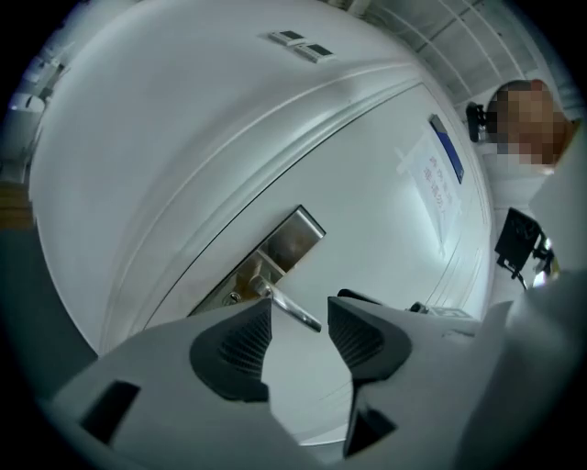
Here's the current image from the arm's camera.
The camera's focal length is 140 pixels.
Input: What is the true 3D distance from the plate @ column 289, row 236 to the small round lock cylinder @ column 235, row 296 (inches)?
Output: about 5.5 in
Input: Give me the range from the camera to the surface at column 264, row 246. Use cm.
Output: about 22.1 cm
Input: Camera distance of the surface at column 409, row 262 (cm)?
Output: about 29.2 cm
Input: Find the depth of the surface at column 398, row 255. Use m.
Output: about 0.282 m
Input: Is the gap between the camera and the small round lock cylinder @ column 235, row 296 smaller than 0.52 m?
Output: yes
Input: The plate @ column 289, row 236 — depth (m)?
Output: about 0.227 m
